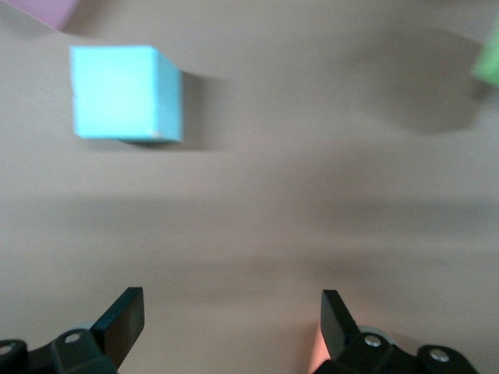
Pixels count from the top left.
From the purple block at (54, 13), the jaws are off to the right as seen in the photo.
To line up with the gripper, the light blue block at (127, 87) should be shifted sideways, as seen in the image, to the right.
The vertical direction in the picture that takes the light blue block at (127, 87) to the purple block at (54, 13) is up.
